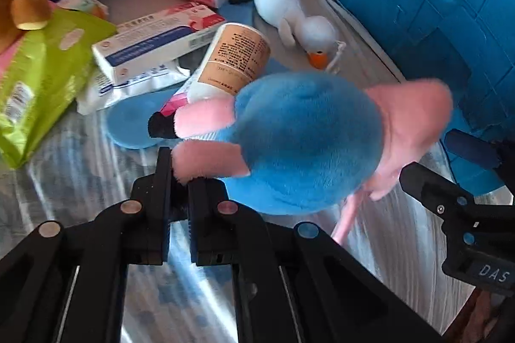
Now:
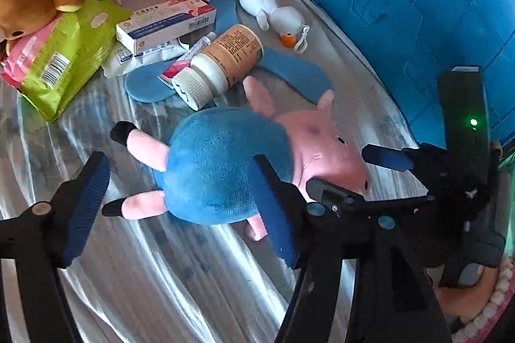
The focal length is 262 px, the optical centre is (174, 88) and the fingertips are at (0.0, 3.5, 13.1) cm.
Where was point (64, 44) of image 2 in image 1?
[28, 72]
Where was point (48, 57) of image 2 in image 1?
[11, 88]
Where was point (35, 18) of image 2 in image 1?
out of view
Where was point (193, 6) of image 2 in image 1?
[196, 16]
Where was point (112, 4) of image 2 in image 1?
[92, 16]
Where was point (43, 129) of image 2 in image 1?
[10, 175]
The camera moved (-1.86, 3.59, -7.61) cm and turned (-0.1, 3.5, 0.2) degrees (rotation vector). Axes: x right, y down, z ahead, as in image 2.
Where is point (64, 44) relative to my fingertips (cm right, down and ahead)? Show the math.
Same point in image 1: (28, 72)
Lens distortion: too large to triangulate
Estimated depth ≈ 27.8 cm
Right of the camera ≈ -12.6 cm
Down from the camera ≈ -5.0 cm
Offset = (right, down, depth) − fingertips = (-12.6, -5.0, 27.8) − (0.0, 3.5, 13.1) = (-12.6, -8.5, 14.7) cm
Between the fingers? no
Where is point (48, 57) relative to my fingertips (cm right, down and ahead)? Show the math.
Same point in image 1: (11, 88)
Lens distortion: too large to triangulate
Estimated depth ≈ 27.3 cm
Right of the camera ≈ -14.4 cm
Down from the camera ≈ -3.6 cm
Offset = (right, down, depth) − fingertips = (-14.4, -3.6, 27.3) − (0.0, 3.5, 13.1) = (-14.4, -7.1, 14.2) cm
Between the fingers? no
